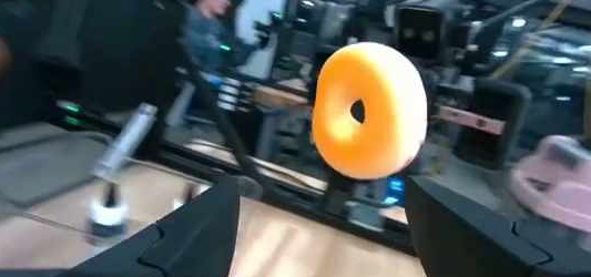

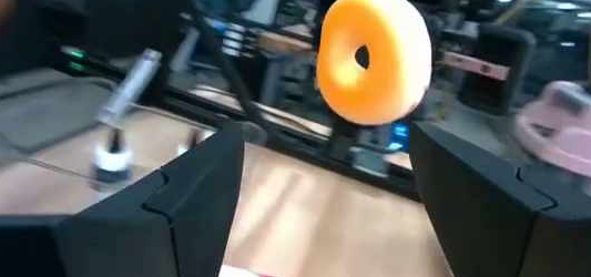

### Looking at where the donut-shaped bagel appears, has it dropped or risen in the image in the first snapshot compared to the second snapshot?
Dropped

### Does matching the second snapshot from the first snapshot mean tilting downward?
Yes

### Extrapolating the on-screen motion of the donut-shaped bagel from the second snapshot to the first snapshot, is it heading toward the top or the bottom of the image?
The bottom

